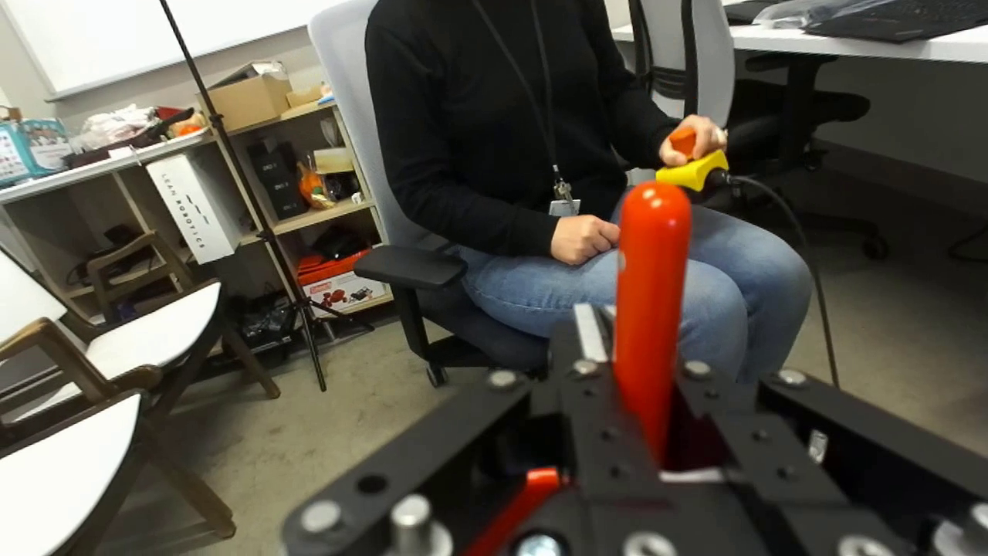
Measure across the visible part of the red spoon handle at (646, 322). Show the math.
Actual size ≈ 1.3 cm
Endpoints: (615, 321), (679, 325)
Size in the image = √((679 - 615)² + (325 - 321)²) = 64 px
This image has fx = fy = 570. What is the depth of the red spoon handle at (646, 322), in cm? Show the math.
Distance = focal length × actual size / size in the image = 570 × 1.3 / 64 = 11.6 cm
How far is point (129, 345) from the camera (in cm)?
162.2
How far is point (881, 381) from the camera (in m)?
1.295
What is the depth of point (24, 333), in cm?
119.8
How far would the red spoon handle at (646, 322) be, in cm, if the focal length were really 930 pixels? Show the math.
Distance = focal length × actual size / size in the image = 930 × 1.3 / 64 = 18.9 cm
